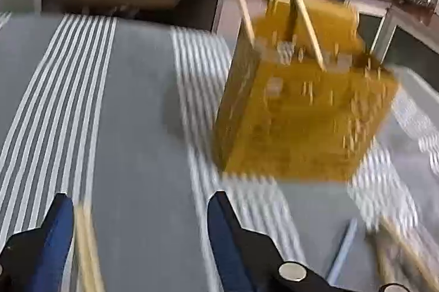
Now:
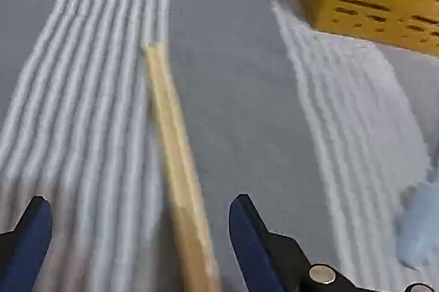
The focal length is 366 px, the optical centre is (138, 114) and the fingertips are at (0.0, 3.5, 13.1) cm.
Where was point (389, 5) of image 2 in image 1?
[293, 149]
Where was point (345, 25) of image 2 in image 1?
[252, 167]
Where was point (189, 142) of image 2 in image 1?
[104, 286]
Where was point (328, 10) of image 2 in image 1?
[236, 156]
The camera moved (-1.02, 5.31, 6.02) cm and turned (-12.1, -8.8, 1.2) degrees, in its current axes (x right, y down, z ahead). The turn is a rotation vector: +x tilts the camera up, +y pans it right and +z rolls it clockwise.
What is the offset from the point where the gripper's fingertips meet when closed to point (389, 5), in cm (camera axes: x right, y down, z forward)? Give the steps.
Same point in image 1: (293, 149)
Lens distortion: too large to triangulate
Depth by eye ~ 23.3 cm
Right of the camera ~ 20.2 cm
Down from the camera ~ -8.8 cm
From the fingertips = (right, down, depth) - fingertips = (20.2, -8.8, 23.3) - (0.0, 3.5, 13.1) = (20.2, -12.3, 10.2) cm
Between the fingers? no
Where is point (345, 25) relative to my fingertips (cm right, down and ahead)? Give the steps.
Same point in image 1: (252, 167)
Lens distortion: too large to triangulate
Depth by eye ~ 25.7 cm
Right of the camera ~ 16.9 cm
Down from the camera ~ -7.2 cm
From the fingertips = (right, down, depth) - fingertips = (16.9, -7.2, 25.7) - (0.0, 3.5, 13.1) = (16.9, -10.7, 12.6) cm
Between the fingers? no
